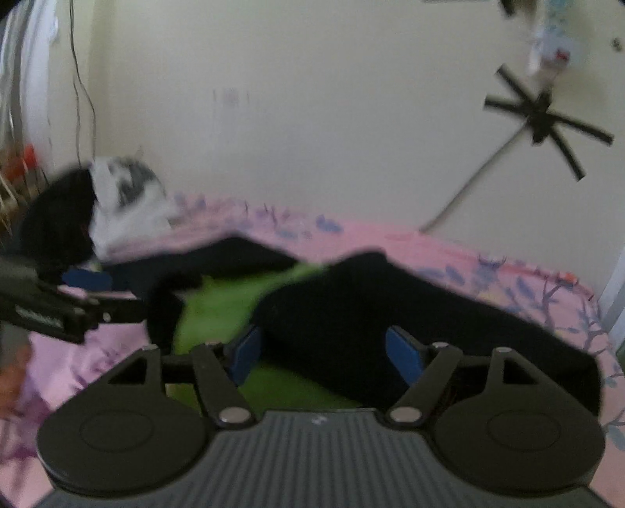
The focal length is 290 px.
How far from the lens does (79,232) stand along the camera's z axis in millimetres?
339

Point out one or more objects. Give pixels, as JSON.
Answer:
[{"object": "garment", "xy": [391, 305]}]

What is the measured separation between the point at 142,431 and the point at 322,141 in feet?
1.585

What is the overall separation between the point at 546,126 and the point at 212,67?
1.971 feet

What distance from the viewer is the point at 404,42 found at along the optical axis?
0.344 metres

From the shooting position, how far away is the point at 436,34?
1.048ft

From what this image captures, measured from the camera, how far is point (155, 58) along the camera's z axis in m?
0.460

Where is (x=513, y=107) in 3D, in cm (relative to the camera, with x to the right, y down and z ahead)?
(28.0, -23.7, 32.4)

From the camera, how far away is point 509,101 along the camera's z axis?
323mm

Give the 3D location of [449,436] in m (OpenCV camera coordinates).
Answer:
(0.025, 0.034, 0.048)

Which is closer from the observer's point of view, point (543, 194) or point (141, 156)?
point (543, 194)

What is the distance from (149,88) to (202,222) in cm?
39.8

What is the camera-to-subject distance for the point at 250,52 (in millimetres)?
418

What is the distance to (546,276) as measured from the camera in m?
0.381

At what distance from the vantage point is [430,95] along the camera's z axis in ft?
1.216

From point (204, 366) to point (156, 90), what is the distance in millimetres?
707

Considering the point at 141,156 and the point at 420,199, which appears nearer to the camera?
the point at 420,199

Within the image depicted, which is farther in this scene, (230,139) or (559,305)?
(230,139)
